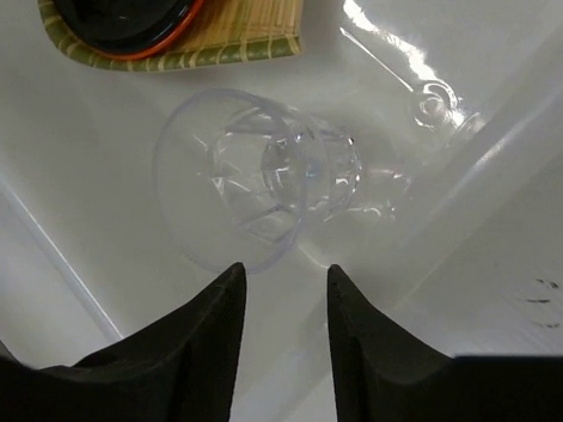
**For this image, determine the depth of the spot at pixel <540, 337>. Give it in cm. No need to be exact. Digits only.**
24

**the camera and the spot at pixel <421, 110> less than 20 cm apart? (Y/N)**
N

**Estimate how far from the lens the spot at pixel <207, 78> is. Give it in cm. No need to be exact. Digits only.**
31

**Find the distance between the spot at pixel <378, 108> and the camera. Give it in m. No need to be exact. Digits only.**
0.26

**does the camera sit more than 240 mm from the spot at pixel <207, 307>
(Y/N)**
N

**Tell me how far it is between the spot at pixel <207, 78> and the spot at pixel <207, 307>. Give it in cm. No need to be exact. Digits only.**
24

